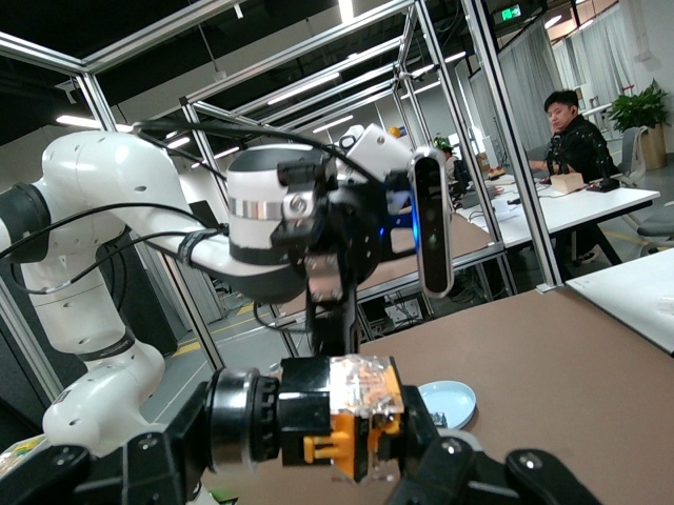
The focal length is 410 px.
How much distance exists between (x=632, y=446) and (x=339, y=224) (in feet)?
2.150

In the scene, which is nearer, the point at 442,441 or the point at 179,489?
the point at 179,489

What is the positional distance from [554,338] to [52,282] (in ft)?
3.463

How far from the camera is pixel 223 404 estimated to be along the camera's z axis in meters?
0.132

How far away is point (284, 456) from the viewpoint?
13.0 cm

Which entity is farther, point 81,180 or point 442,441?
point 81,180

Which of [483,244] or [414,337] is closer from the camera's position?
[414,337]

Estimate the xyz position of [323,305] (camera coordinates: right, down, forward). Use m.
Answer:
(-0.013, 0.043, 0.339)

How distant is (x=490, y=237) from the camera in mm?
2069

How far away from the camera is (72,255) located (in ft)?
1.951

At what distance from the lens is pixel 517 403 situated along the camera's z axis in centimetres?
82.9

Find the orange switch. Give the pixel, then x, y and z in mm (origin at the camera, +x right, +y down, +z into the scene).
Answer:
(342, 421), at (1, 52, 127)

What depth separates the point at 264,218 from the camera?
34.0 centimetres

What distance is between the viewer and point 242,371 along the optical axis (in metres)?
0.144

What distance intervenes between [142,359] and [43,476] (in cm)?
73.9

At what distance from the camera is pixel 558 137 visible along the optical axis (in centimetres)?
262.0

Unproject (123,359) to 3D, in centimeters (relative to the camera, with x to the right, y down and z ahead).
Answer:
(-38.6, 18.8, 72.3)

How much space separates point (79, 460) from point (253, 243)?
0.263m
